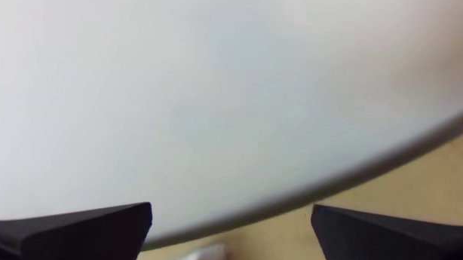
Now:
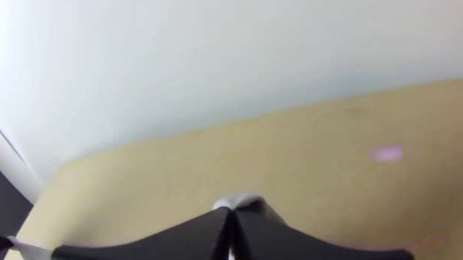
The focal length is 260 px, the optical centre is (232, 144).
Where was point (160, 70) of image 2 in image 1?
[36, 198]
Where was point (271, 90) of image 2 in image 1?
[185, 205]
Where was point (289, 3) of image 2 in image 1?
[180, 85]
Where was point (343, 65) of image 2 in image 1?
[288, 156]
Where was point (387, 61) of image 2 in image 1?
[357, 134]
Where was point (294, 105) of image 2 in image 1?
[223, 214]
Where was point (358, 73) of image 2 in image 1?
[312, 160]
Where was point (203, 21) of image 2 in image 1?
[57, 138]
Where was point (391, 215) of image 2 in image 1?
out of view
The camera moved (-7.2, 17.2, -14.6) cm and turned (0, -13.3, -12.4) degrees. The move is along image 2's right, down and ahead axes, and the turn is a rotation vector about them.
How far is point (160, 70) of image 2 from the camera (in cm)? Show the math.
Match in image 1: (36, 198)
Lens distortion: too large to triangulate
Depth ≈ 48.9 cm
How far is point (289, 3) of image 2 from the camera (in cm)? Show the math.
Match in image 1: (180, 85)
Lens distortion: too large to triangulate
Depth ≈ 36.0 cm
